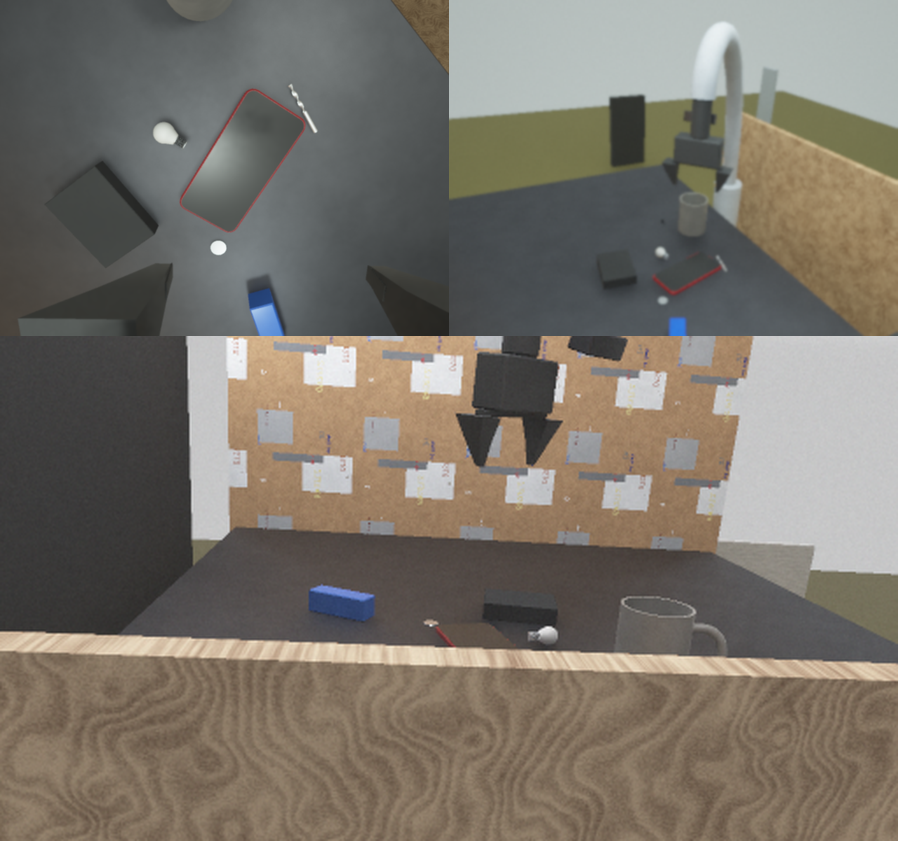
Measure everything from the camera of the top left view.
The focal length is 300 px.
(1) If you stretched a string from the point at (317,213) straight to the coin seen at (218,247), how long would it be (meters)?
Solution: They're about 0.13 meters apart.
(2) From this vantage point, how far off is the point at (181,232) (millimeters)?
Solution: The depth is 368 millimeters.
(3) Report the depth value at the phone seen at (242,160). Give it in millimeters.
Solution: Roughly 336 millimeters.
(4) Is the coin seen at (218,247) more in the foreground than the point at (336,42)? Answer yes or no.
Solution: no
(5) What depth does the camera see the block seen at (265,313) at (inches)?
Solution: Maybe 14 inches.
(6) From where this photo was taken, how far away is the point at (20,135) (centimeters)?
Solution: Maybe 33 centimeters.
